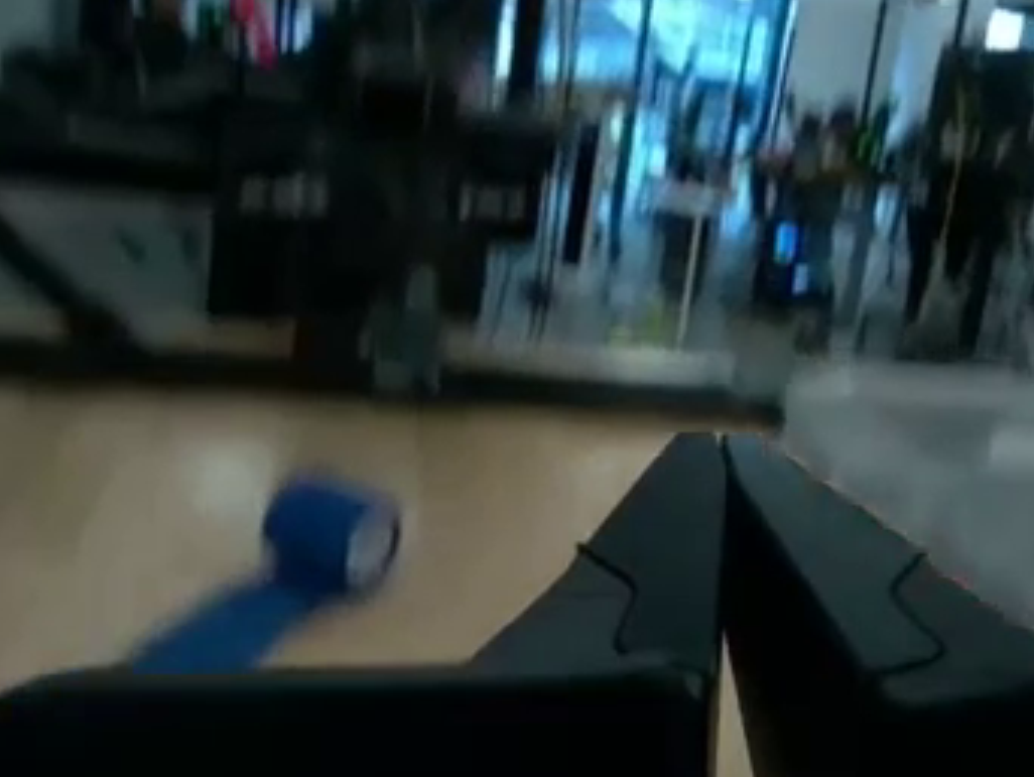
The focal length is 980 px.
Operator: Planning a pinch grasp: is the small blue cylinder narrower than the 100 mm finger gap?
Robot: yes
